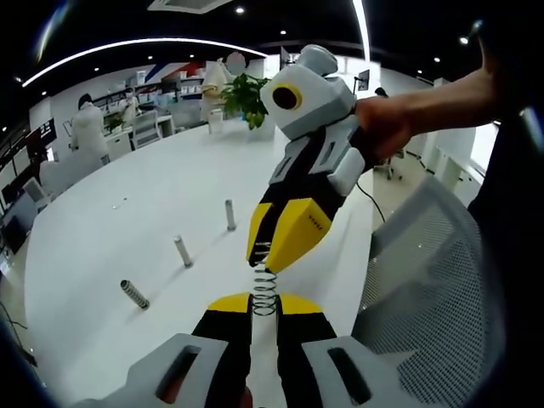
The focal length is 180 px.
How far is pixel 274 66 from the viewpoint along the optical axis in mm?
4457

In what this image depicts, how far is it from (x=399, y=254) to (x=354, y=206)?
16.6cm

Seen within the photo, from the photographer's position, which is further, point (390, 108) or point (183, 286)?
point (183, 286)

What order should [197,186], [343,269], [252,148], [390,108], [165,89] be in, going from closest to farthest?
1. [390,108]
2. [343,269]
3. [197,186]
4. [252,148]
5. [165,89]

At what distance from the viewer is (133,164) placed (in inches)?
24.57

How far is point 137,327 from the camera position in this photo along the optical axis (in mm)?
155

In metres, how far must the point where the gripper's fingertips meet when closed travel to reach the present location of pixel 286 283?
0.128

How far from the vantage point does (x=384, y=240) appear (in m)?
0.286

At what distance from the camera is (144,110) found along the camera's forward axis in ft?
11.999

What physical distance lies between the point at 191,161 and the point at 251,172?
0.255m

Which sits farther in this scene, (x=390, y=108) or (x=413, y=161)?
(x=413, y=161)

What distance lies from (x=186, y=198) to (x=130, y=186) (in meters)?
0.263

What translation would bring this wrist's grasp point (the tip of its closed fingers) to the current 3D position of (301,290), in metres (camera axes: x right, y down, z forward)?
(0.043, 0.048, 0.110)

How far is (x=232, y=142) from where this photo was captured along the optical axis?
2.567 ft

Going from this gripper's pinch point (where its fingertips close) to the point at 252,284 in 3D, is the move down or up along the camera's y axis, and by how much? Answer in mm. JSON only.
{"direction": "down", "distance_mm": 40}

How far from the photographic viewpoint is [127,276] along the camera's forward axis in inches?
8.51

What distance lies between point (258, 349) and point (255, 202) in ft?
0.950

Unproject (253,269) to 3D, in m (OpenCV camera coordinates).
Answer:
(-0.020, 0.084, 0.251)

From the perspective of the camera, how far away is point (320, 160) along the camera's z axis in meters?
0.121

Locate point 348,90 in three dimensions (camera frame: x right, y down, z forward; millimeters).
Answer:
(73, -110, 123)

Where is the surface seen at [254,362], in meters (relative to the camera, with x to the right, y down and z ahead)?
(-0.014, 0.165, 0.146)

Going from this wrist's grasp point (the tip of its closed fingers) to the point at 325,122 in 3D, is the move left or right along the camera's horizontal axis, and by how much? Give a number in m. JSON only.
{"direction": "right", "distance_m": 0.046}

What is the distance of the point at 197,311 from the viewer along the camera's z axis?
19.3 centimetres

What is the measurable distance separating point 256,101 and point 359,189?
0.557m

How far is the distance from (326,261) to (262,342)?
0.157 meters

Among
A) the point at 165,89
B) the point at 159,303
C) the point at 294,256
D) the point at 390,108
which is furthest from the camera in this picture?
the point at 165,89
